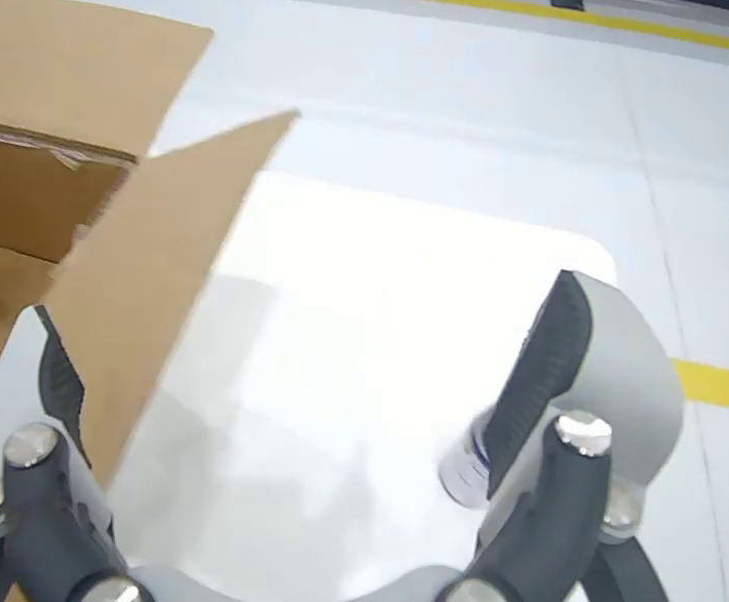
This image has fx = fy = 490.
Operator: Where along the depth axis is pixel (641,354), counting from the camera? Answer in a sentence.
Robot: That's 8.5 cm.
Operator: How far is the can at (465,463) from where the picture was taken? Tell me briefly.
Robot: Somewhere near 34.0 cm.
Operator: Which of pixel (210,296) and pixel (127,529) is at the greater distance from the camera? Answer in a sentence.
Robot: I'd go with pixel (210,296).
